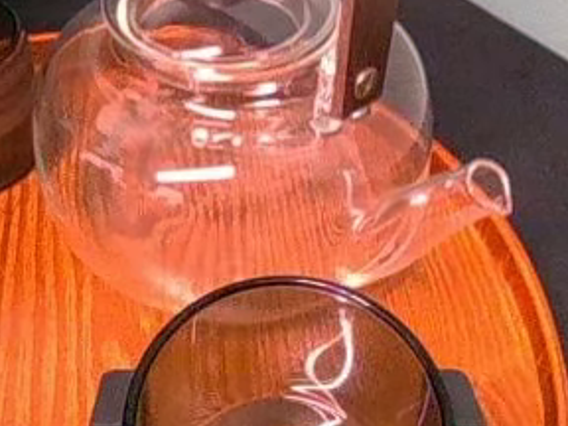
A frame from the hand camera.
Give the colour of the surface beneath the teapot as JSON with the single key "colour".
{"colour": "orange"}
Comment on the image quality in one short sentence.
The image is somewhat soft and grainy, with bright reflections on the glass.
which is nearer, the spot at pixel (225, 316) or the spot at pixel (527, 357)
The spot at pixel (225, 316).
Please tell me the depth of the tray at (16, 330) as seen from the camera.
10.7 inches.
Check whether the distance from the camera to the spot at pixel (415, 417) exceeds 4.4 inches. (yes/no)
Yes.
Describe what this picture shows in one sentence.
A clear glass teapot with a spout sits on a round orange wooden tray, with a dark-rimmed, see-through round object in front of it and part of a dark brown object at the left edge.
